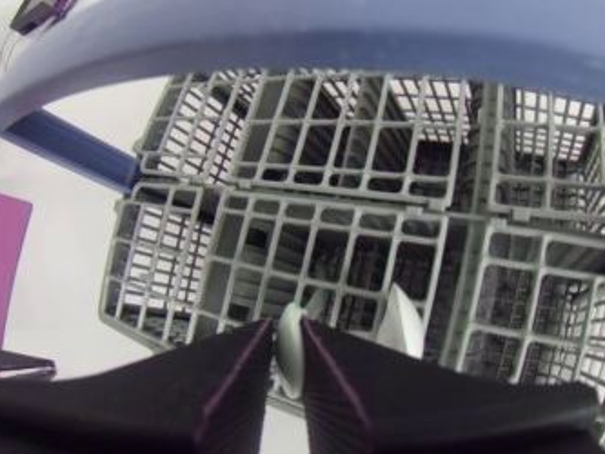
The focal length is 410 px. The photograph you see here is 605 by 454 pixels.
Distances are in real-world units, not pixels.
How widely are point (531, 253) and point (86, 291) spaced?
40.7 centimetres

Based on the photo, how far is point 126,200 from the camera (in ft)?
0.61

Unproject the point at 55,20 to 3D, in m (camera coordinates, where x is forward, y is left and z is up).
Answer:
(0.688, 0.526, 0.440)

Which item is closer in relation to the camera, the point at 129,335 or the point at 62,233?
the point at 129,335

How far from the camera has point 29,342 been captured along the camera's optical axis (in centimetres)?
42.4

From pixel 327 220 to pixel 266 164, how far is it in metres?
0.03

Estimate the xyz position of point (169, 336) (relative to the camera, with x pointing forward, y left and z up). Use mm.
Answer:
(162, 55, -46)

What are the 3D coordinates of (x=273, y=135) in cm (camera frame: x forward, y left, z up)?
(15.7, 1.1, 3.6)

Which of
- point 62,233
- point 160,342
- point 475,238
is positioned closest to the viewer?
point 475,238

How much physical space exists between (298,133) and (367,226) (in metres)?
0.05

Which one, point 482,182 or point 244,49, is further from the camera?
point 482,182

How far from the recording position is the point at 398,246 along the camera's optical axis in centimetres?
12.3

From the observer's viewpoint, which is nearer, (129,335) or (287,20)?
(287,20)

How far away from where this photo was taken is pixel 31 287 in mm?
446

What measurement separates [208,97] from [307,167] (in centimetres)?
7.4

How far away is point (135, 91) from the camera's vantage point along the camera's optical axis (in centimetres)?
43.5

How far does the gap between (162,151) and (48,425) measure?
16.4 centimetres

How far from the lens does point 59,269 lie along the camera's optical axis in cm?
42.1

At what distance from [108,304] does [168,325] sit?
0.04 m

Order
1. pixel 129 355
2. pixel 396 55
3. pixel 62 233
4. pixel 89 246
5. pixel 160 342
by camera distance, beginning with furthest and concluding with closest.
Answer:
pixel 62 233 → pixel 89 246 → pixel 129 355 → pixel 160 342 → pixel 396 55

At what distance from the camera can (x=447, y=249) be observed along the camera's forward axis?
0.399 feet

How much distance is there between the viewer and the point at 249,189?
15.6 cm

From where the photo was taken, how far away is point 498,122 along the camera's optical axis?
117 mm
